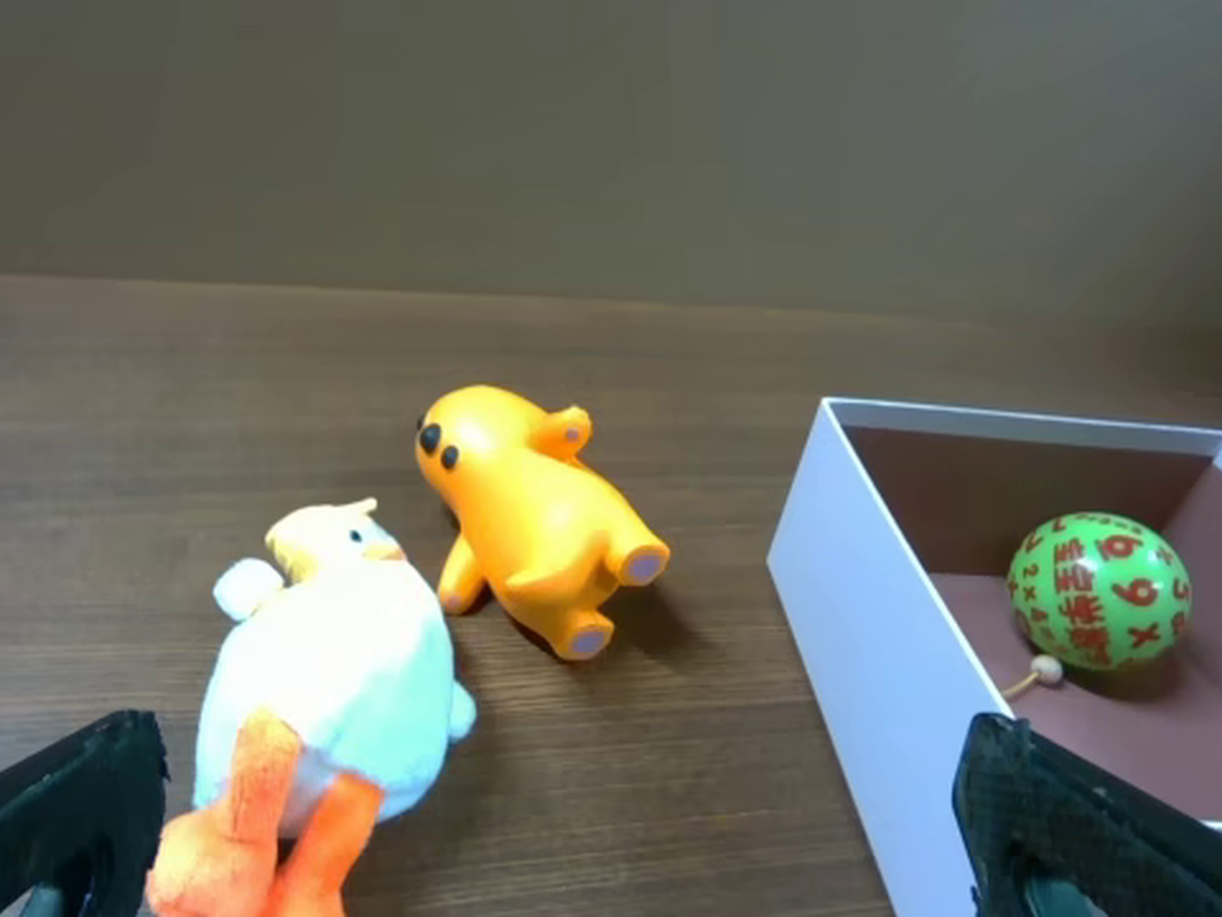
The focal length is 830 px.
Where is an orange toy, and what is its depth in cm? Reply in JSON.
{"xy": [553, 543], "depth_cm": 30.6}
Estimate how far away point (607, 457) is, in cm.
45.7
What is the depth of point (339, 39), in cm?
50.4
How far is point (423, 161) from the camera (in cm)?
55.5
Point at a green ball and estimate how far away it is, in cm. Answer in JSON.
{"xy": [1098, 584], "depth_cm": 32.3}
